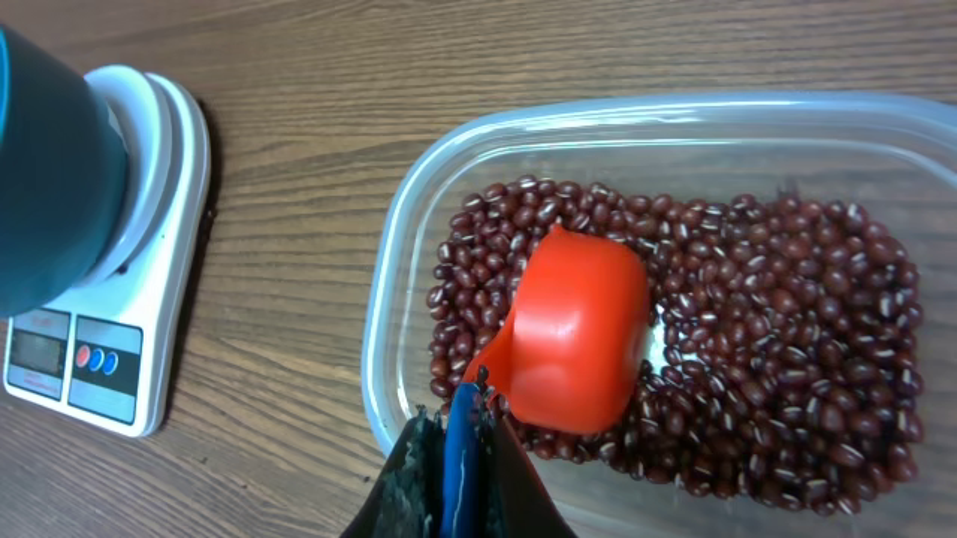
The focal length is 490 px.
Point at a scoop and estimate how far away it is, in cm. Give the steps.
Location: (559, 357)
Opposite edges: (527, 422), (626, 248)
Size in pixels = sqrt((626 - 527)^2 + (422 - 248)^2) = 200 px
True size: about 5.9 cm
Distance = focal length * true size / size in pixels = 490 * 5.9 / 200 = 14.5 cm
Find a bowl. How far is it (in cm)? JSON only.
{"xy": [703, 148], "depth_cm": 13.1}
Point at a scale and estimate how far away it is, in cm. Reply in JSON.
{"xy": [87, 359], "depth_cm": 29.1}
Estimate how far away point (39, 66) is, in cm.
23.0
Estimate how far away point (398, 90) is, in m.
0.258
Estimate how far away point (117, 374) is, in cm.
27.8
